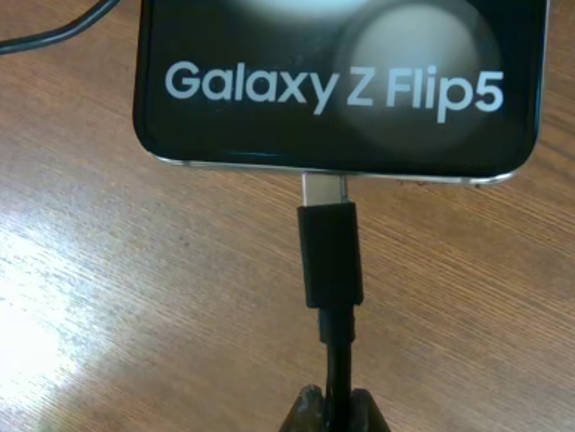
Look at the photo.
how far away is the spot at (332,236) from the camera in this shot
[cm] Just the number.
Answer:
9.0
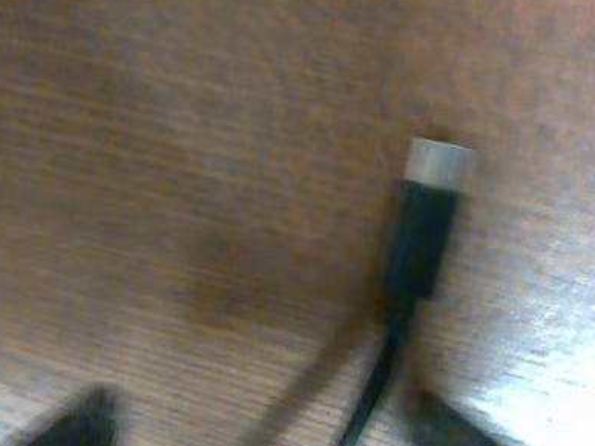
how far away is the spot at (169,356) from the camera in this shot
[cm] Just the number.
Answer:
10.8
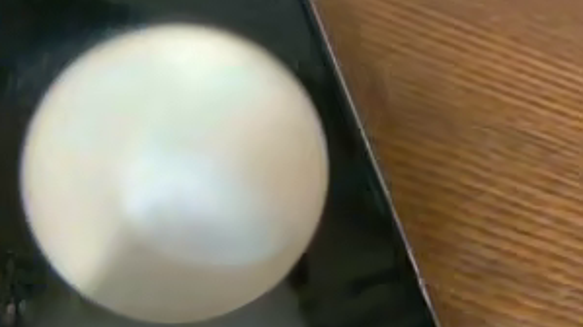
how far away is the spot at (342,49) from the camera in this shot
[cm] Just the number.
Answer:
14.0
